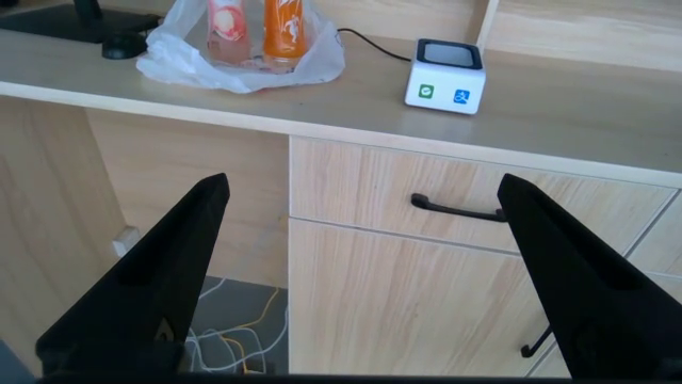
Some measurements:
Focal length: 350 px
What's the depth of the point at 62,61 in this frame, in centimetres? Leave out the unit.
53.3
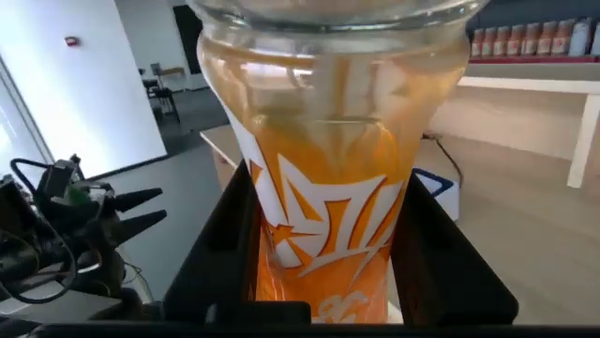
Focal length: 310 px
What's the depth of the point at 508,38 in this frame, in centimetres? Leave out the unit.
197.7
